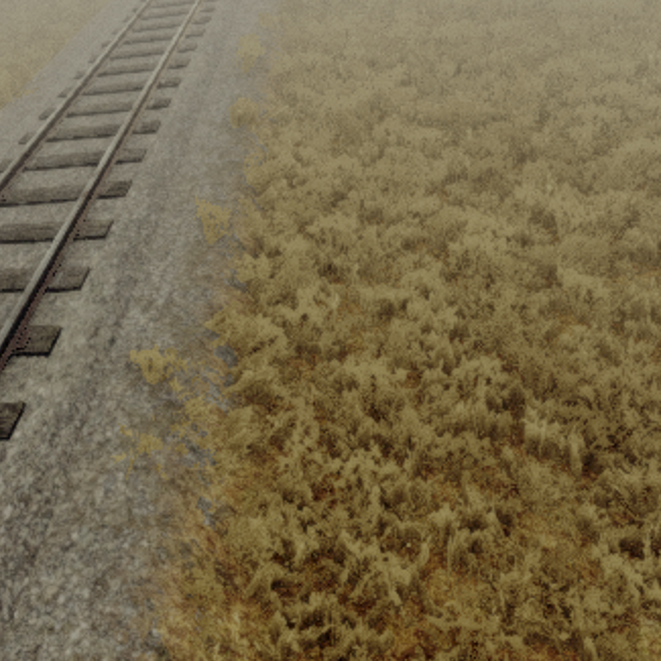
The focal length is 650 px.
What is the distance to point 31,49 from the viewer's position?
15364mm

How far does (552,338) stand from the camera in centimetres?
733

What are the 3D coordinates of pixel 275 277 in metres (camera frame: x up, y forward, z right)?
(0.63, 7.48, -0.67)

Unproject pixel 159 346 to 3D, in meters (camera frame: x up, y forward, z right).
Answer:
(-0.15, 6.56, -1.79)

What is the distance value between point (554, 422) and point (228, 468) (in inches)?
115

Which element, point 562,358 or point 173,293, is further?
point 173,293

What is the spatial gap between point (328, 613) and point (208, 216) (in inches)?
182

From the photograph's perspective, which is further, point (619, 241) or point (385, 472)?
point (619, 241)

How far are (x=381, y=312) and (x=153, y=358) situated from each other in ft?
8.99

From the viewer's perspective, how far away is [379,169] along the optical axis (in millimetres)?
9181

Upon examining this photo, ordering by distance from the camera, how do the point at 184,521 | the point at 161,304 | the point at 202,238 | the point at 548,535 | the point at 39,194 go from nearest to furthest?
the point at 184,521, the point at 548,535, the point at 161,304, the point at 202,238, the point at 39,194

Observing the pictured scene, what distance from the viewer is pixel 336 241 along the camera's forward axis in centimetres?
822

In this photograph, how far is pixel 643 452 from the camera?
5.84 m

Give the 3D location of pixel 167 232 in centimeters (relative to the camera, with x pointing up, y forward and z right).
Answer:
(129, 820, -215)

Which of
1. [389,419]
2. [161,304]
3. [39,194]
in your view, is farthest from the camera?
[39,194]

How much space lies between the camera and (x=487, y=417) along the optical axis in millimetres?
6157

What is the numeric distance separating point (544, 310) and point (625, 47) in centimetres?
714

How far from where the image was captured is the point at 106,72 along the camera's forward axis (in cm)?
1277

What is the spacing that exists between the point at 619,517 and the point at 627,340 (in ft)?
6.21

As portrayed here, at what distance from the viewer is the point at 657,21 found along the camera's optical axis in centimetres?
1355

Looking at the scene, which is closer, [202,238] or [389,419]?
[389,419]

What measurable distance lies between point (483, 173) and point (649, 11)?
23.7 ft

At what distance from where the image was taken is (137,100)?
10.9 metres
